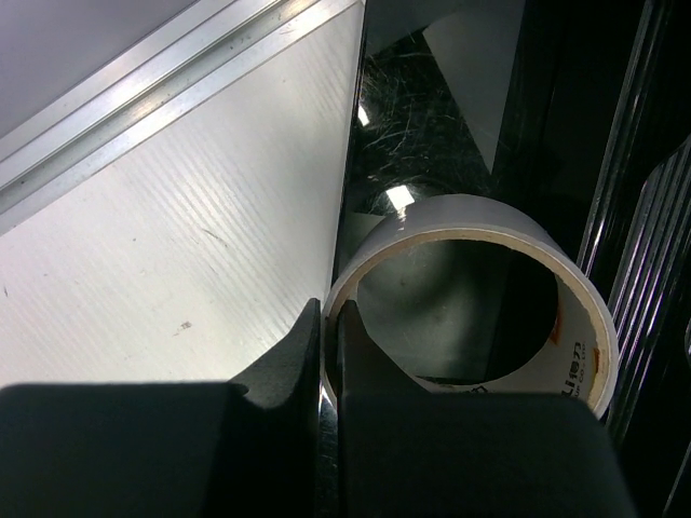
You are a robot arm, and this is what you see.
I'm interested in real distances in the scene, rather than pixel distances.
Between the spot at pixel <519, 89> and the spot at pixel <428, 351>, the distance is 13.0 centimeters.
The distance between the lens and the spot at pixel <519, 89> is 18.4 centimeters.
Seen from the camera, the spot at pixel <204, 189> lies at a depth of 19.4 centimeters.
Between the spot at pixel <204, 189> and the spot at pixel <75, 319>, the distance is 9.4 centimeters.
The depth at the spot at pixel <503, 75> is 18.3 centimeters.
